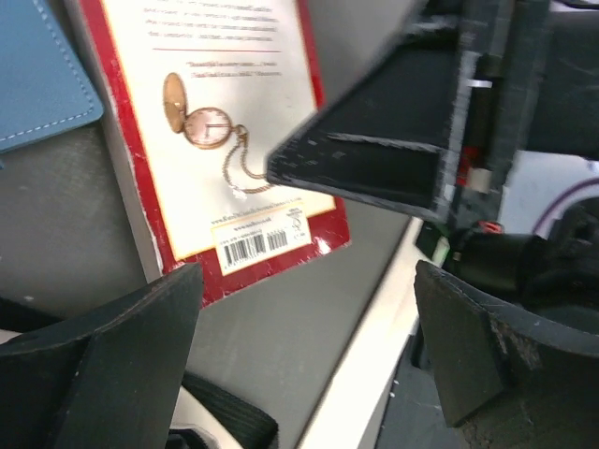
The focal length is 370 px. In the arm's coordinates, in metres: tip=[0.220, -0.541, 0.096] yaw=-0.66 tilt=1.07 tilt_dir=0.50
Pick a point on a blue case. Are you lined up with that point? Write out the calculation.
Blue case: at (49, 97)
Going straight down, the gripper lands at: (247, 266)
Gap right in the image ≈ -0.089 m
Gap up in the image ≈ 0.067 m
Image right, in the arm's axes = (cos(yaw), sin(yaw)) = (cos(-0.66), sin(-0.66)) = (0.790, -0.613)
Image up, in the arm's axes = (-sin(yaw), cos(yaw)) = (0.613, 0.790)
Move = gap right * image right + gap up * image up = -0.089 * (0.790, -0.613) + 0.067 * (0.613, 0.790) = (-0.029, 0.107) m
New position = tip + move = (0.220, -0.541) + (-0.029, 0.107) = (0.191, -0.434) m
Distance to move = sqrt((-0.029)^2 + 0.107^2) = 0.111 m
Lined up (within 0.02 m)? 0.111 >= 0.02, so no
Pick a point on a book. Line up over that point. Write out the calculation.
Book: at (209, 81)
Going straight down, the gripper lands at: (247, 266)
Gap right in the image ≈ -0.025 m
Gap up in the image ≈ 0.092 m
Image right, in the arm's axes = (cos(yaw), sin(yaw)) = (cos(-0.66), sin(-0.66)) = (0.790, -0.613)
Image up, in the arm's axes = (-sin(yaw), cos(yaw)) = (0.613, 0.790)
Move = gap right * image right + gap up * image up = -0.025 * (0.790, -0.613) + 0.092 * (0.613, 0.790) = (0.037, 0.088) m
New position = tip + move = (0.220, -0.541) + (0.037, 0.088) = (0.257, -0.453) m
Distance to move = sqrt(0.037^2 + 0.088^2) = 0.095 m
Lined up to begin with (within 0.02 m)? 0.095 >= 0.02, so no
